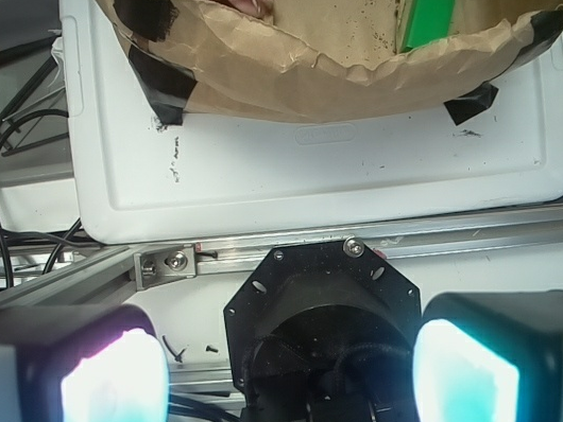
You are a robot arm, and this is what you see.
The metal rail @ (x=401, y=246) appears at a camera distance of 11.8 inches.
Of the green block @ (x=428, y=14) and the spot at pixel (x=24, y=265), the camera is closer to the green block @ (x=428, y=14).
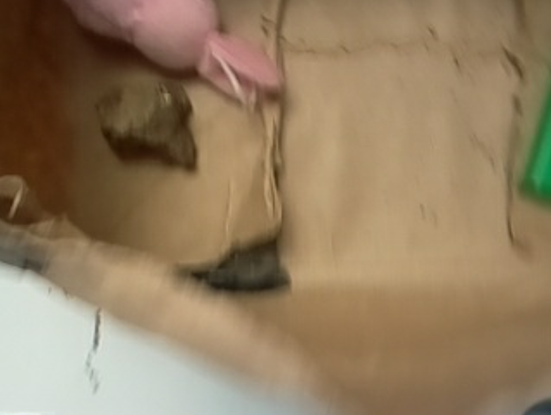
The spot at pixel (x=394, y=178) appears at a camera distance of 10.1 inches.
